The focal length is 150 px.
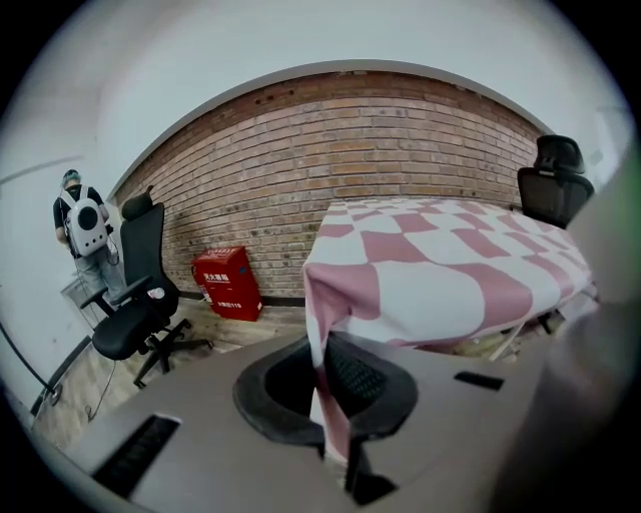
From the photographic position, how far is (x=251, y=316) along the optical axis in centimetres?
103.6

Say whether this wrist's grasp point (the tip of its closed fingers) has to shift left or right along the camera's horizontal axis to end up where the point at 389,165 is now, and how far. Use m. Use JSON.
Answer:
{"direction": "right", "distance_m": 0.356}

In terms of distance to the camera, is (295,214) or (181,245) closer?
(295,214)

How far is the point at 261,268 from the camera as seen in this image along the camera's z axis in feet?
3.502

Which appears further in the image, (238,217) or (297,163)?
(238,217)

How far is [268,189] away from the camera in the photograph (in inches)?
32.42

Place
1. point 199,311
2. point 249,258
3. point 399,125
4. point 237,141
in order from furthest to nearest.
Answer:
point 199,311
point 249,258
point 237,141
point 399,125

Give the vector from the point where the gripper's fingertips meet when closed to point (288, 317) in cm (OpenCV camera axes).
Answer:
(-25.4, 41.4, 98.4)

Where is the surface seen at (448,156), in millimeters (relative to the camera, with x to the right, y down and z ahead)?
(726, -568, 621)

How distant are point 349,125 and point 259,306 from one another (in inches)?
53.85

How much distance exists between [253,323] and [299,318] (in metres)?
0.363

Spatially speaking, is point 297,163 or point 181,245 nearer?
point 297,163

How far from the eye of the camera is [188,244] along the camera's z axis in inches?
41.76

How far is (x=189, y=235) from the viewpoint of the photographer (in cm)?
102.0

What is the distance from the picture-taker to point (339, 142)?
68.1 cm

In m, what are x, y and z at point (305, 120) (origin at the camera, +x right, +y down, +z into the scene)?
(-0.081, -0.717, 0.642)

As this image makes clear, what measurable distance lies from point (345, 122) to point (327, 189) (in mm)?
377

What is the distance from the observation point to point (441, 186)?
70.2cm

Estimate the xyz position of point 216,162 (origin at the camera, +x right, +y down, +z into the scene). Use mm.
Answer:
(-668, -597, 766)

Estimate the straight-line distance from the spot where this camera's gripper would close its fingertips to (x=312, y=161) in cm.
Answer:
84.4

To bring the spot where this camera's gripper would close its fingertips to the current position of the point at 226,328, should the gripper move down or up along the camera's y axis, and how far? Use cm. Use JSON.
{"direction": "down", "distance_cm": 51.2}

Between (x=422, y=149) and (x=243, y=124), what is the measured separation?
3.345 ft

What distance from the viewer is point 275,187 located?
817 mm

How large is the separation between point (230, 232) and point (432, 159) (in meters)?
1.349

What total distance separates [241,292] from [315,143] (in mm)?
1023

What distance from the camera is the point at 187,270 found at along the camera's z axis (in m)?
1.189

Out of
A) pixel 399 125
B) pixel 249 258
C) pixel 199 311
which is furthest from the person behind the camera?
pixel 199 311
